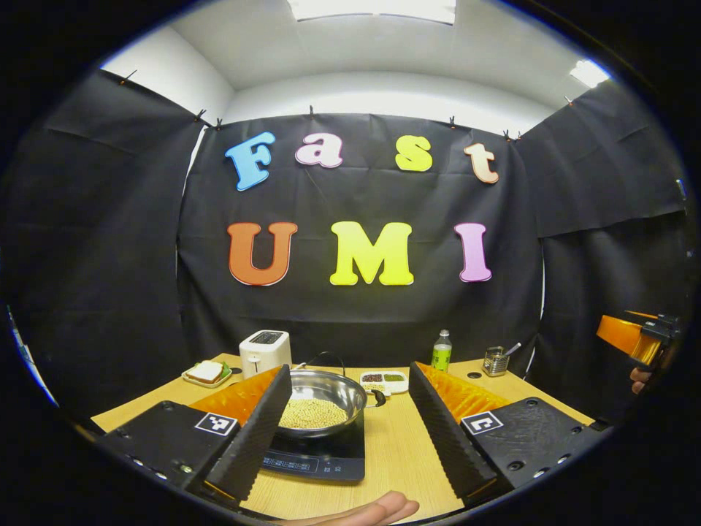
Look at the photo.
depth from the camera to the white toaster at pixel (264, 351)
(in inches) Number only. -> 23.1
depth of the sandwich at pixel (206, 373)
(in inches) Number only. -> 20.9
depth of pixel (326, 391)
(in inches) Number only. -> 19.6
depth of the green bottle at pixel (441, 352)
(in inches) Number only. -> 24.6
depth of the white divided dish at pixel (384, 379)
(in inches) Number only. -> 26.5
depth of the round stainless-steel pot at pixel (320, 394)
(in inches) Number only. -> 19.4
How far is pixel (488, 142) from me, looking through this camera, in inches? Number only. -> 36.9
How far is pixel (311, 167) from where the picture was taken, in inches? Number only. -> 38.4
